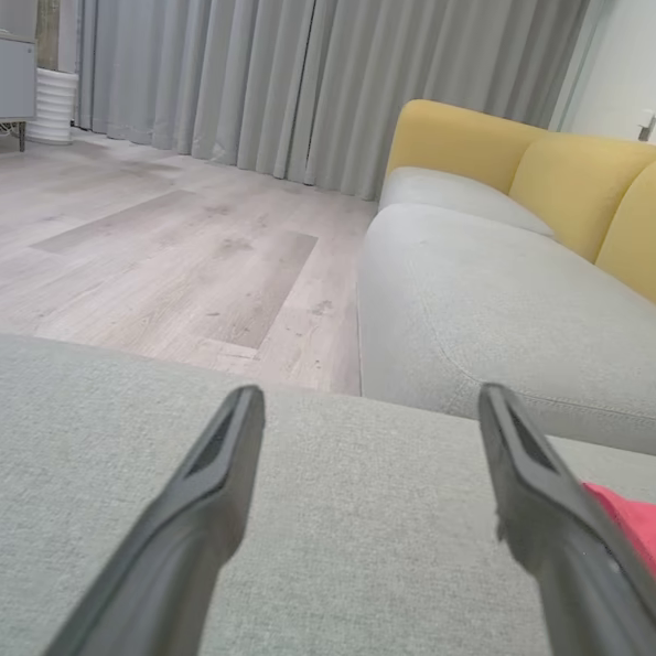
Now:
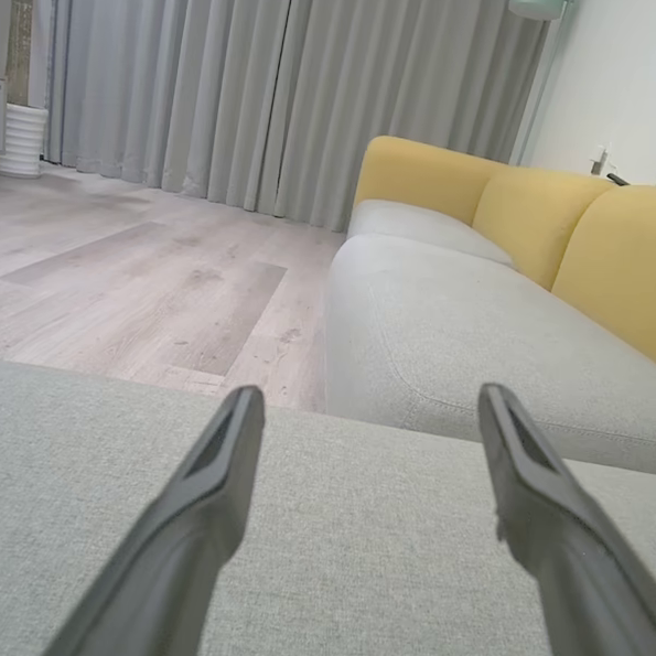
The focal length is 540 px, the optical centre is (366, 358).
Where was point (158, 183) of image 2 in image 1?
[187, 150]
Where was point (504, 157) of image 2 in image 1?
[544, 121]
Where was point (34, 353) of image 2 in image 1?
[68, 323]
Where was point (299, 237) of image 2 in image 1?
[330, 206]
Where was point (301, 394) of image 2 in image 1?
[334, 368]
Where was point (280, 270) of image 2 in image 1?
[311, 240]
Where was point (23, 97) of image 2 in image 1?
[53, 61]
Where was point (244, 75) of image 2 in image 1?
[274, 37]
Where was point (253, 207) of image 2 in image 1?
[282, 175]
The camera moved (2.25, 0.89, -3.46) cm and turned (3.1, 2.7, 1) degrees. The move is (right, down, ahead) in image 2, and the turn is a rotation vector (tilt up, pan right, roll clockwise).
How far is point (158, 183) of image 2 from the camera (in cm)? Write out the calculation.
In image 1: (187, 150)
Lens distortion: small
Corrected for the turn = (187, 150) rotated by (-3.1, -2.7, -1) degrees = (159, 183)
Shift in x = 159 − 158 = 1 px, too small to triangulate
Estimated depth ≈ 352.4 cm
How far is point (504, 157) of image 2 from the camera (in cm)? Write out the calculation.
In image 1: (544, 121)
Lens distortion: small
Corrected for the turn = (544, 121) rotated by (-3.1, -2.7, -1) degrees = (509, 155)
Shift in x = 509 − 504 = 5 px, too small to triangulate
Estimated depth ≈ 354.8 cm
